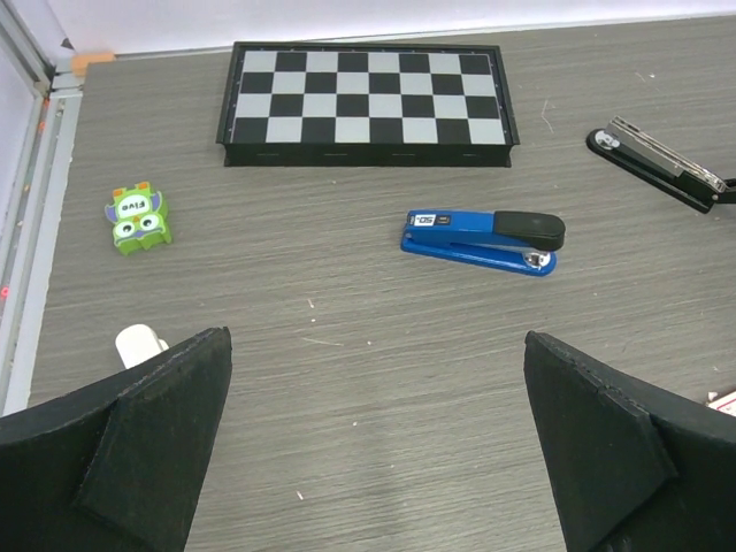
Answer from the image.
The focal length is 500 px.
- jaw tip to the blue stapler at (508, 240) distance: 13.0 inches
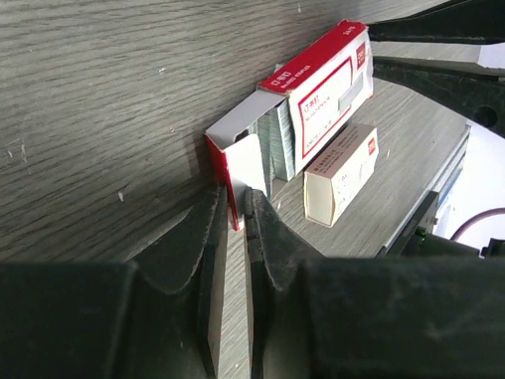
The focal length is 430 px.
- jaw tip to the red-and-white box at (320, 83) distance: 2.2 inches
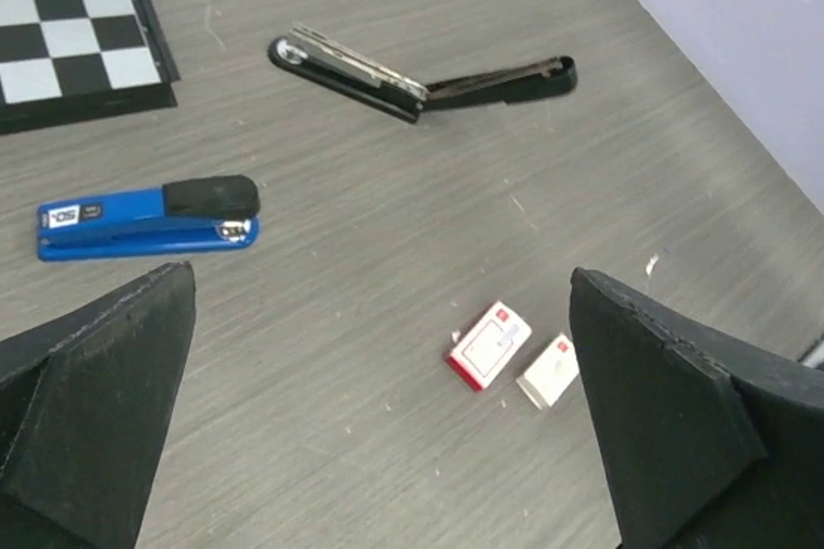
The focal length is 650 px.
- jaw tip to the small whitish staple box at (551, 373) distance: 15.8 inches
